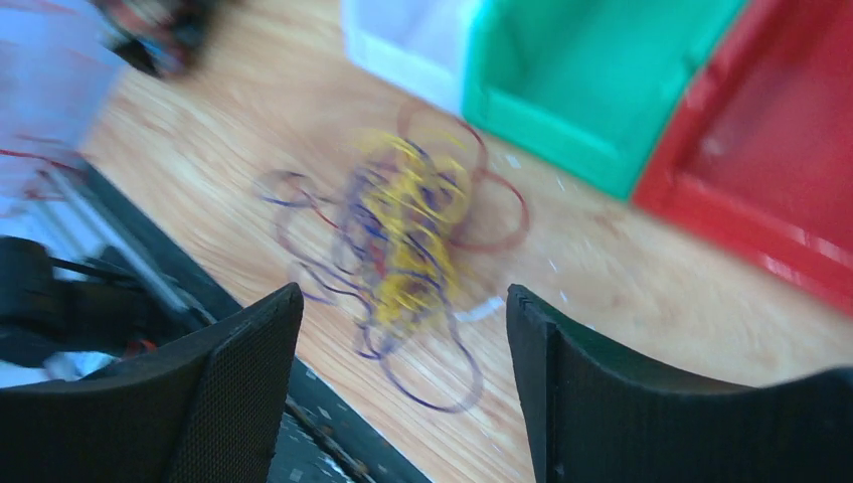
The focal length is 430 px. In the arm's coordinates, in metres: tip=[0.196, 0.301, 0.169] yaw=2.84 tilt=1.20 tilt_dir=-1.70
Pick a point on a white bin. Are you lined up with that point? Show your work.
White bin: at (406, 34)
Where the gripper would land if lowered straight down: (505, 331)
Gap right in the picture ≈ -0.067 m
Gap up in the picture ≈ 0.249 m
Picture right, in the arm's axes = (cos(yaw), sin(yaw)) = (cos(2.84), sin(2.84)) = (-0.955, 0.297)
Picture up, in the arm's axes = (-sin(yaw), cos(yaw)) = (-0.297, -0.955)
Move = gap right * picture right + gap up * picture up = -0.067 * (-0.955, 0.297) + 0.249 * (-0.297, -0.955) = (-0.010, -0.258) m
Goal = tip + move = (0.196, 0.301) + (-0.010, -0.258) = (0.186, 0.043) m
Length of the move = sqrt((-0.010)^2 + (-0.258)^2) = 0.258 m
Lined up (within 0.02 m)? 0.258 >= 0.02, so no
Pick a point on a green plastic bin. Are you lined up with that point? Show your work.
Green plastic bin: at (584, 64)
Where the gripper would land if lowered straight down: (505, 331)
Gap right in the picture ≈ 0.068 m
Gap up in the picture ≈ 0.180 m
Picture right, in the arm's axes = (cos(yaw), sin(yaw)) = (cos(2.84), sin(2.84)) = (-0.955, 0.297)
Picture up, in the arm's axes = (-sin(yaw), cos(yaw)) = (-0.297, -0.955)
Move = gap right * picture right + gap up * picture up = 0.068 * (-0.955, 0.297) + 0.180 * (-0.297, -0.955) = (-0.118, -0.152) m
Goal = tip + move = (0.196, 0.301) + (-0.118, -0.152) = (0.078, 0.149) m
Length of the move = sqrt((-0.118)^2 + (-0.152)^2) = 0.192 m
Lined up (within 0.02 m)? 0.192 >= 0.02, so no
